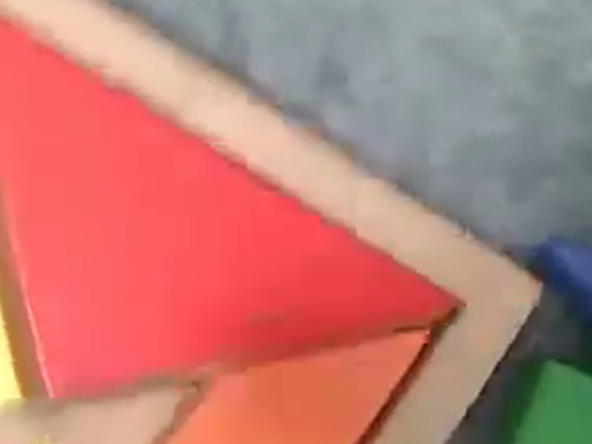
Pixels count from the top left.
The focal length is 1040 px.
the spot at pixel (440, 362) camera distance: 18 cm
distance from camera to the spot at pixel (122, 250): 17 cm
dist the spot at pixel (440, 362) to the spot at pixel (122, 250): 6 cm
